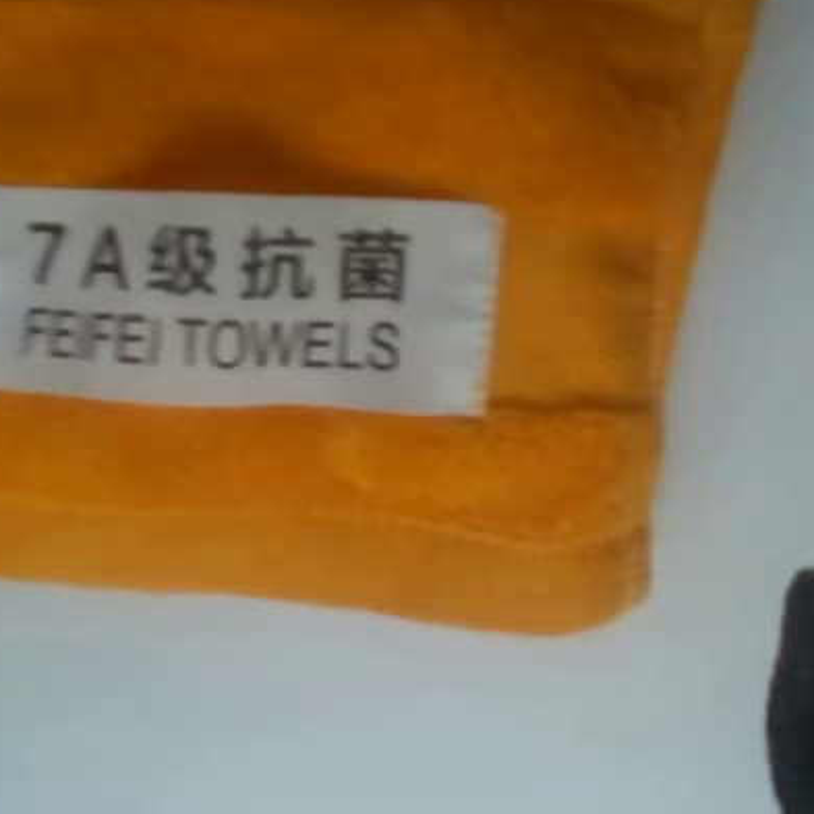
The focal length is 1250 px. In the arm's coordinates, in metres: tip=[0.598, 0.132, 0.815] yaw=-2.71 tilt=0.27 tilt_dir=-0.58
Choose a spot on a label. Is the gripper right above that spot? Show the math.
Label: pixel (222, 299)
Where the gripper would land: (391, 466)
Offset right in the picture ≈ -0.024 m
Offset up in the picture ≈ 0.024 m
Picture right, in the arm's axes = (cos(yaw), sin(yaw)) = (cos(-2.71), sin(-2.71)) = (-0.908, -0.418)
Picture up, in the arm's axes = (-sin(yaw), cos(yaw)) = (0.418, -0.908)
Move = offset right × picture right + offset up × picture up = -0.024 × (-0.908, -0.418) + 0.024 × (0.418, -0.908) = (0.032, -0.012) m
Target = tip + move = (0.598, 0.132) + (0.032, -0.012) = (0.630, 0.120) m
Length of the move = √(0.032² + (-0.012)²) = 0.034 m
Lined up (within 0.02 m)? 0.034 ≥ 0.02, so no
